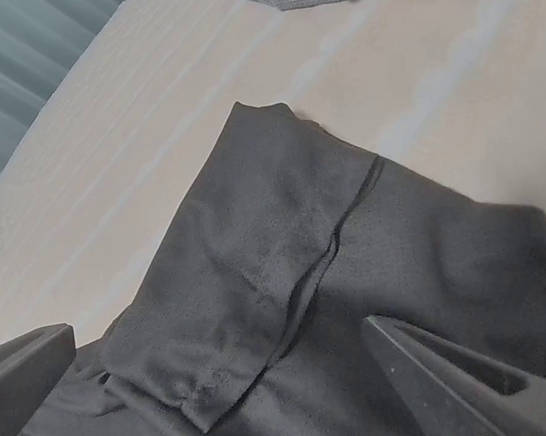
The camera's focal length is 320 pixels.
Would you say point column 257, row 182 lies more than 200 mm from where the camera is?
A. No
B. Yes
A
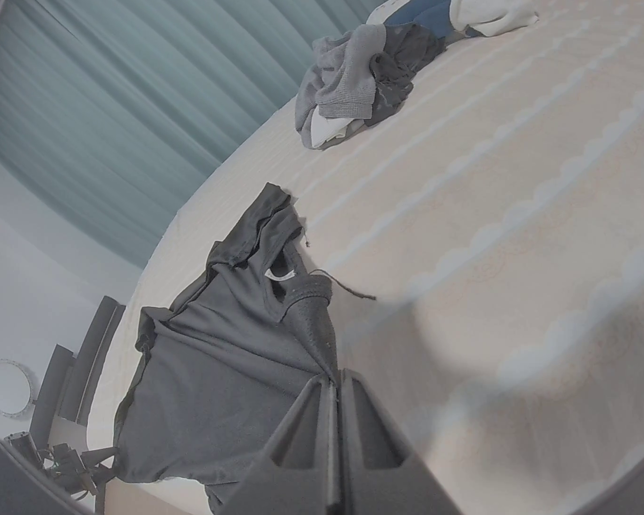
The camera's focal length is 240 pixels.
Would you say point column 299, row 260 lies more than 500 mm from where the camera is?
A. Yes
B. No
B
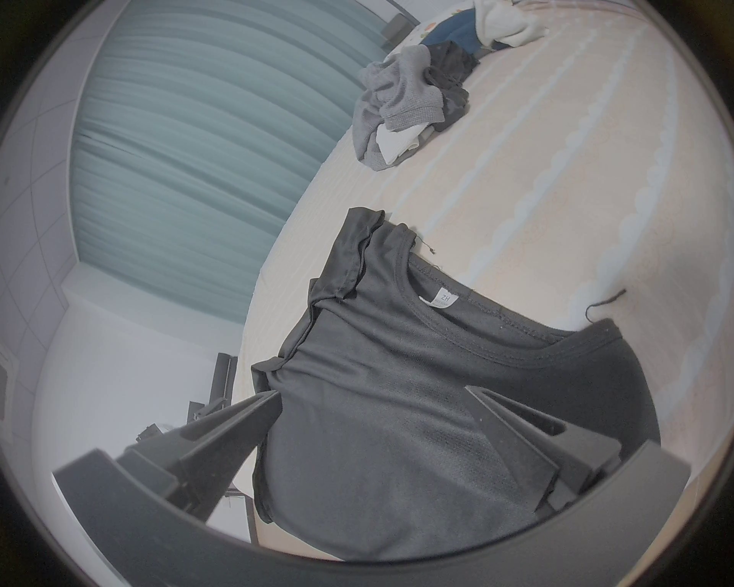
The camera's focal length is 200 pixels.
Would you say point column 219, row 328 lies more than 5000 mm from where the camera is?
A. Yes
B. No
B
